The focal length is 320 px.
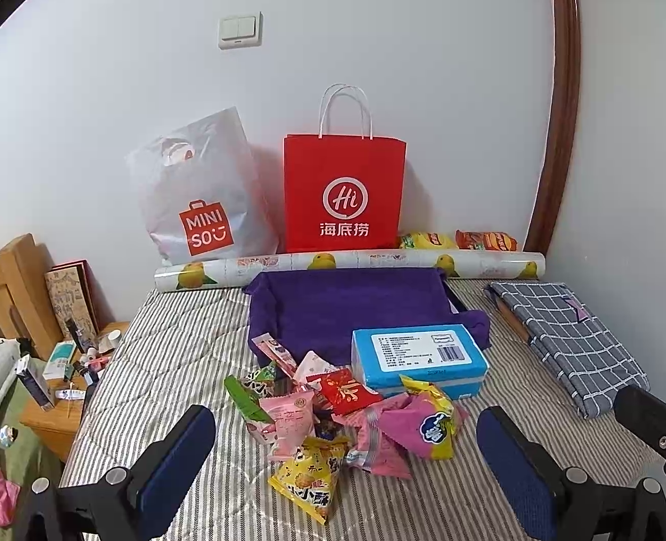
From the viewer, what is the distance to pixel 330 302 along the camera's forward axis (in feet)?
1.79

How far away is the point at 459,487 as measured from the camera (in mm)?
247

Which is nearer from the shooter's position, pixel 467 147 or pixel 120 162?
pixel 120 162

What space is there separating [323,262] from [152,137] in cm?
48.3

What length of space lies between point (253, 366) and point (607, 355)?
1.995 feet

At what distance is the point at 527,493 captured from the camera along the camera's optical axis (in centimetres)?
5.7

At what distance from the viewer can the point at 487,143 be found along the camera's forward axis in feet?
2.24

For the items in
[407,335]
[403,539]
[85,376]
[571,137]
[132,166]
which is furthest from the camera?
[571,137]

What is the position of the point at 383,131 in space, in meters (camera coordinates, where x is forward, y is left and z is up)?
(0.652, -0.108, 0.314)

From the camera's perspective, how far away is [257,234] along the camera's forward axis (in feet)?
1.96

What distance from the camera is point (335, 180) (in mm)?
577

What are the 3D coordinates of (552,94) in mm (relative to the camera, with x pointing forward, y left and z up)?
(611, -581, 518)

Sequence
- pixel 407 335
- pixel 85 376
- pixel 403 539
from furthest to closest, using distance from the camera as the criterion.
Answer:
pixel 85 376 > pixel 407 335 > pixel 403 539

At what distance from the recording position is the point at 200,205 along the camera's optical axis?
0.53m

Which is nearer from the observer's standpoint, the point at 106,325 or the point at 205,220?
the point at 205,220

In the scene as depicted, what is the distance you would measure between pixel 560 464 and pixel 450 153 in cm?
67.4

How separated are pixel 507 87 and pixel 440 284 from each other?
551mm

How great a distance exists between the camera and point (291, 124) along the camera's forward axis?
0.62 m

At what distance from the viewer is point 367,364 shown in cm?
33.8

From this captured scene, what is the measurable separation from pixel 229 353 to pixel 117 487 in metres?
0.40

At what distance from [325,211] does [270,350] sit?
0.33m

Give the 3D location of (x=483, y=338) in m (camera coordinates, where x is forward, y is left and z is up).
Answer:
(0.439, -0.232, -0.100)

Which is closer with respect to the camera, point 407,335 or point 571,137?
point 407,335
